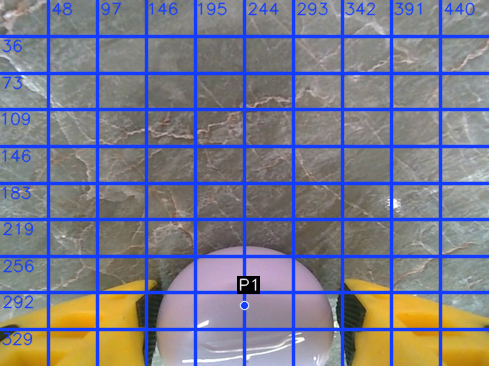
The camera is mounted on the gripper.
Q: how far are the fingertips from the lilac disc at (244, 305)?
about 0.7 in

